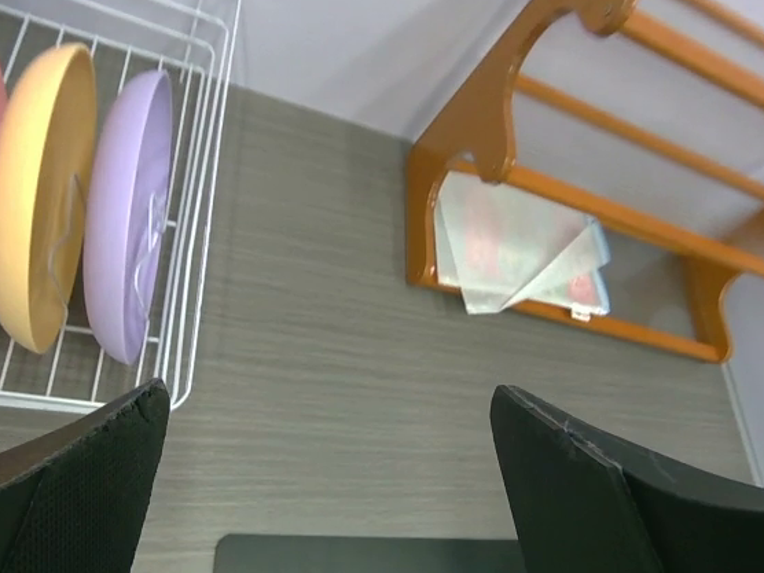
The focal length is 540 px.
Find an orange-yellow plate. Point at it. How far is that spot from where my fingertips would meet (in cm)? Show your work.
Where the fingertips would meet: pixel (334, 389), depth ≈ 14.9 cm
Orange-yellow plate: pixel (52, 79), depth ≈ 28.3 cm
Ahead = object depth - fingertip depth = 28.3 - 14.9 = 13.4 cm
Right of the fingertips ≈ -15.2 cm
Down from the fingertips ≈ -14.8 cm
Straight-line distance = √(ahead² + right² + down²) = √(13.4² + (-15.2)² + (-14.8)²) = 25.1 cm
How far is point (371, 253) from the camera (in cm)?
57.8
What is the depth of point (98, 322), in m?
0.312
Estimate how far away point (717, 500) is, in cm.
6.4
